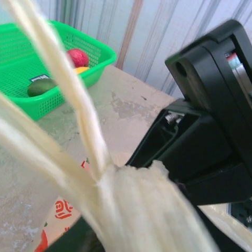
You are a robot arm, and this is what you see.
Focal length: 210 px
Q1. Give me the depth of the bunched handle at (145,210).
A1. Somewhere near 7.6 cm.

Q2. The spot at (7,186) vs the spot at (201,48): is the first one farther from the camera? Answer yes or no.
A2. yes

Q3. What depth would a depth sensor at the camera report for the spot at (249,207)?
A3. Depth: 44.0 cm.

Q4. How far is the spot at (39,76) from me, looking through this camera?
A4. Somewhere near 57.3 cm.

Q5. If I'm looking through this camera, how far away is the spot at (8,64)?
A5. Estimated at 56.8 cm.

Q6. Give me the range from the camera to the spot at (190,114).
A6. Roughly 9.7 cm.

